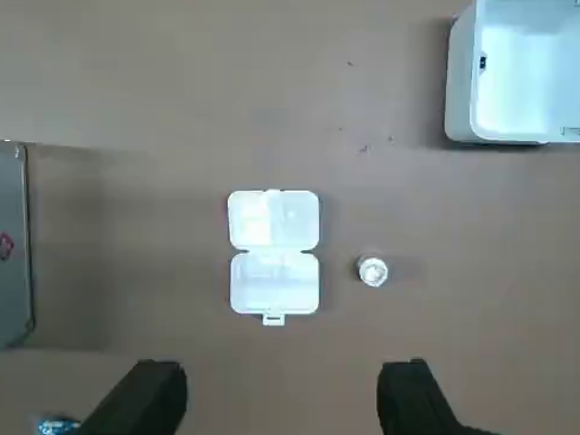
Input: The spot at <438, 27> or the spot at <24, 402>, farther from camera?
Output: the spot at <24, 402>
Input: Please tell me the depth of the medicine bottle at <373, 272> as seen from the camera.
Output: roughly 0.534 m
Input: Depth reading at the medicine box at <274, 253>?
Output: roughly 0.573 m
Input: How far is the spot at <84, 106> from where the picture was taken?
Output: roughly 0.580 m
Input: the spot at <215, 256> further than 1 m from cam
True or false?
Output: false
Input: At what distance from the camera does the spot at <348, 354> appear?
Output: roughly 0.598 m
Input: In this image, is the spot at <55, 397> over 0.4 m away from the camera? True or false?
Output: true
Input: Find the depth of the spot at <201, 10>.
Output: roughly 0.558 m
